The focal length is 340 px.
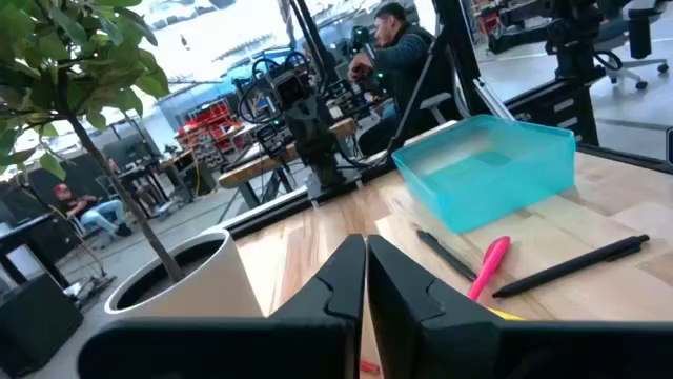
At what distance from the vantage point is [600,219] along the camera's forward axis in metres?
0.354

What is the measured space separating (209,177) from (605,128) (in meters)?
5.242

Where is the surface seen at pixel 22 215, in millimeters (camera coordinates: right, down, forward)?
(-3787, 274, 4031)

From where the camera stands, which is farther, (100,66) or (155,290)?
(155,290)

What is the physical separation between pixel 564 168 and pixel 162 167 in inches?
232.14

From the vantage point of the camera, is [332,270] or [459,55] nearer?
[332,270]

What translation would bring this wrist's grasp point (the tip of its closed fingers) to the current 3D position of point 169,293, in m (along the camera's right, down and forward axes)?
(-0.156, 0.068, 0.183)

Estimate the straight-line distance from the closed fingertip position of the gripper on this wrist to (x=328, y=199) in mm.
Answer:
651

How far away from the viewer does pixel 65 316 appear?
320.8 centimetres

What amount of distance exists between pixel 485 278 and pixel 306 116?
1.573 feet

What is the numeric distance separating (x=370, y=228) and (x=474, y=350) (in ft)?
1.696

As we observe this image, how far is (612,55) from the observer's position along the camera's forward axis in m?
2.944

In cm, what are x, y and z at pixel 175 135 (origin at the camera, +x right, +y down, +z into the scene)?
(-239.4, -83.4, 495.1)

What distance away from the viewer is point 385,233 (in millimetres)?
521

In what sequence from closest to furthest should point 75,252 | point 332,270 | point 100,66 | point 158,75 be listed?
point 332,270, point 100,66, point 158,75, point 75,252

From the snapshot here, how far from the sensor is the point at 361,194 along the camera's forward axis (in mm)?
711

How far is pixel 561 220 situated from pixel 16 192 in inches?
216.32

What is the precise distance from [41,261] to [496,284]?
502.2 cm

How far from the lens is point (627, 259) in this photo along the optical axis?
0.297 meters

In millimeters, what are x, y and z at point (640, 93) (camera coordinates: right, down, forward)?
(2404, -789, 2680)

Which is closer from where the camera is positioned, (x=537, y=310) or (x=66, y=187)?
(x=537, y=310)

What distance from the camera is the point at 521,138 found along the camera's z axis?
52.7cm

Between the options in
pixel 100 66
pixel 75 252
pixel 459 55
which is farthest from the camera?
pixel 75 252

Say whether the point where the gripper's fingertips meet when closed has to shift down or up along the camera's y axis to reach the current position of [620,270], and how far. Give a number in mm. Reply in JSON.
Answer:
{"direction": "down", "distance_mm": 48}

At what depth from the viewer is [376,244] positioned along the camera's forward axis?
0.315ft

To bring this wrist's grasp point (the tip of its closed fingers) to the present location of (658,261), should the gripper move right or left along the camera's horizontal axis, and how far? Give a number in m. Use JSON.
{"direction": "right", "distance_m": 0.258}

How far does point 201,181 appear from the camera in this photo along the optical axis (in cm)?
577.8
